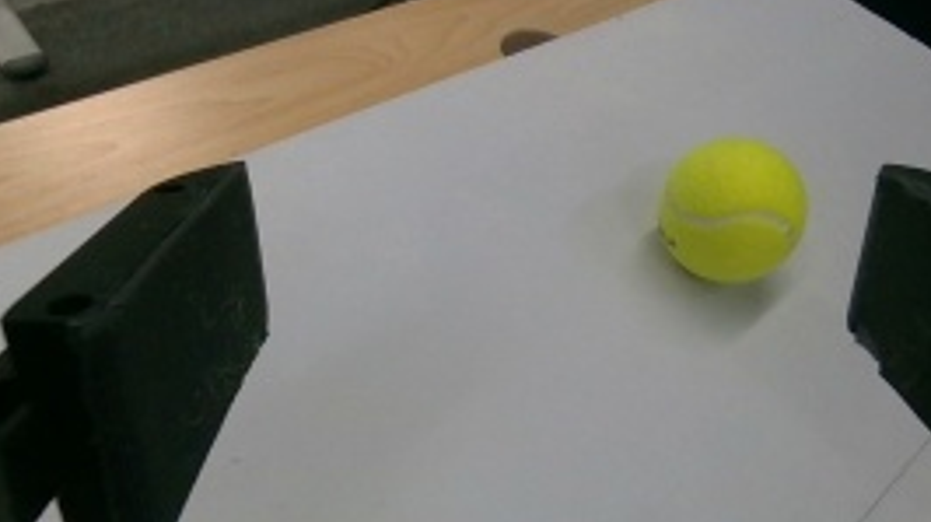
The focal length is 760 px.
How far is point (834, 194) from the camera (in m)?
0.426
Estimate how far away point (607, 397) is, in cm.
31.4
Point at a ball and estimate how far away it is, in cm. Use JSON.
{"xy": [733, 211], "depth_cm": 32.2}
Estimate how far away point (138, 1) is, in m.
1.581
